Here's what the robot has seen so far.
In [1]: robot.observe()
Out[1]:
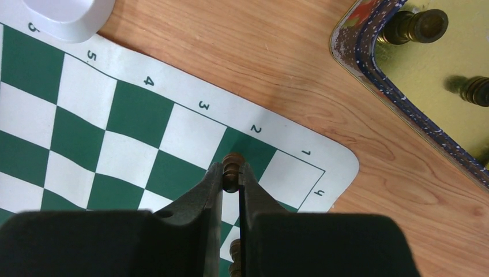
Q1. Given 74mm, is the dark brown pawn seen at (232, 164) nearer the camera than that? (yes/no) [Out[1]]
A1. No.

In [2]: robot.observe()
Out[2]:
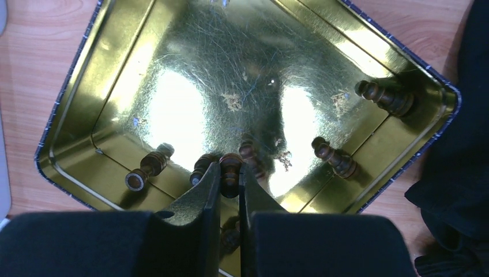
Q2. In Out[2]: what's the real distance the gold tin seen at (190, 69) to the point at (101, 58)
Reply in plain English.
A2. The estimated distance from the point at (101, 58) to the gold tin seen at (190, 69) is 54mm.

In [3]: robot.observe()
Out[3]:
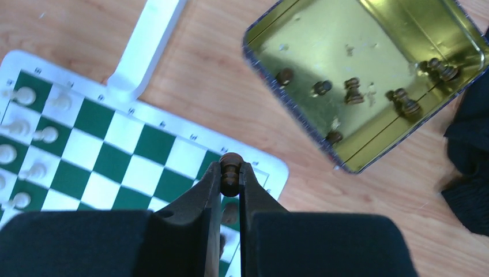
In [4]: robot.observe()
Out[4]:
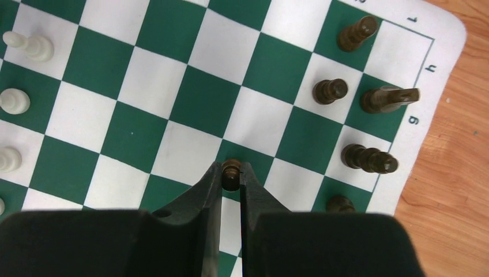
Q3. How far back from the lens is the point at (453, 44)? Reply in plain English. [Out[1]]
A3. Looking through the camera, the point at (453, 44) is about 139mm away.

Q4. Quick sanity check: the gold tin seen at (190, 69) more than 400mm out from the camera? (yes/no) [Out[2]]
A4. No.

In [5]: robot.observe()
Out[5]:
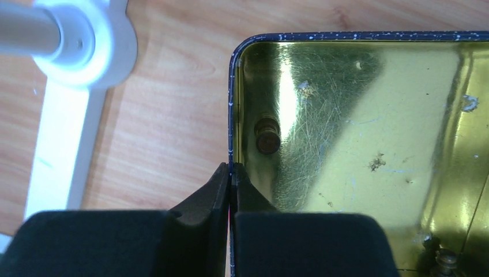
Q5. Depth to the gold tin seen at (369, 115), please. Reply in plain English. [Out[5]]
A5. The camera sees the gold tin seen at (369, 115) at a depth of 164mm.

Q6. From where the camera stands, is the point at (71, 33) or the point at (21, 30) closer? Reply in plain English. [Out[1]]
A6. Comparing the point at (71, 33) and the point at (21, 30), the smaller distance from the camera belongs to the point at (71, 33).

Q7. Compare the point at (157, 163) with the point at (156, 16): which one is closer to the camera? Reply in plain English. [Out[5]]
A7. Measured from the camera, the closer of the point at (157, 163) and the point at (156, 16) is the point at (156, 16).

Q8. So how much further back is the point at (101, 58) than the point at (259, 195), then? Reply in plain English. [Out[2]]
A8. The camera's distance to the point at (101, 58) is greater than its distance to the point at (259, 195) by 52mm.

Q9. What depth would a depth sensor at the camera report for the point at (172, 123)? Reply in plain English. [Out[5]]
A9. The point at (172, 123) appears at a camera distance of 182mm.

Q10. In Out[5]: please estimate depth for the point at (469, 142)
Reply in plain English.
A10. The camera sees the point at (469, 142) at a depth of 165mm.

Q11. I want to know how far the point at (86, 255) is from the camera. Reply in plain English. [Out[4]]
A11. The distance between the lens and the point at (86, 255) is 30mm.

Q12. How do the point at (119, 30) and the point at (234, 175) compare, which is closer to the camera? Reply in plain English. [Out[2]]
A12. In the depth comparison of the point at (119, 30) and the point at (234, 175), the closer one is the point at (234, 175).

